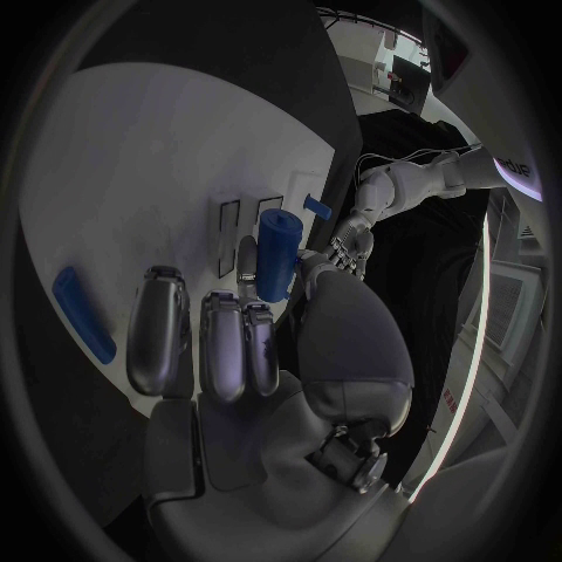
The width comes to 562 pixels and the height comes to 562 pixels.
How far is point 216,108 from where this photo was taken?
0.230 ft

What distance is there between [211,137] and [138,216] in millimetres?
57

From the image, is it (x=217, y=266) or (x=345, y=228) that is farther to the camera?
(x=345, y=228)

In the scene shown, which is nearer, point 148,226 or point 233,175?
point 148,226

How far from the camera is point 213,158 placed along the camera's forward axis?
0.087m

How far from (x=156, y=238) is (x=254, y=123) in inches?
3.85

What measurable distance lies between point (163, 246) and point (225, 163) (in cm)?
6.2

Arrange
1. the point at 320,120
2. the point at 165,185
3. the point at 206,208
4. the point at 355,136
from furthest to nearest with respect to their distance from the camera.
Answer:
the point at 355,136 > the point at 320,120 > the point at 206,208 > the point at 165,185

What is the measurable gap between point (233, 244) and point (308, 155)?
15.4cm

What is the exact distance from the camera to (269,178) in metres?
0.148

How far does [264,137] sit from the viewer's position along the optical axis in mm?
115

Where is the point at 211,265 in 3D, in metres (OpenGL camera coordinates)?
(-0.058, 0.010, -0.132)

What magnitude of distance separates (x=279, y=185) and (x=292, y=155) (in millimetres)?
35

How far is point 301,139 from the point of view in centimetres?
16.5

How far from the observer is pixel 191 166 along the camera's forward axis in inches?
3.04

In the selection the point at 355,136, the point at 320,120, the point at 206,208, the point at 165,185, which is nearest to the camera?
the point at 165,185

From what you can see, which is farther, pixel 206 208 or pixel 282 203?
pixel 282 203

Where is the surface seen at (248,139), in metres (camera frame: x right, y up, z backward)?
(-0.022, 0.087, -0.103)

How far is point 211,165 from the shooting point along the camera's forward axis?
8.8 centimetres

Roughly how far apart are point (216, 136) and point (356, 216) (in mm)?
389

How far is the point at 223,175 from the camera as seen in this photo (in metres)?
0.100

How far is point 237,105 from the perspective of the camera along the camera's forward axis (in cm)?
8.0

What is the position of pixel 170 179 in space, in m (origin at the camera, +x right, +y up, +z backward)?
(-0.060, 0.045, -0.070)
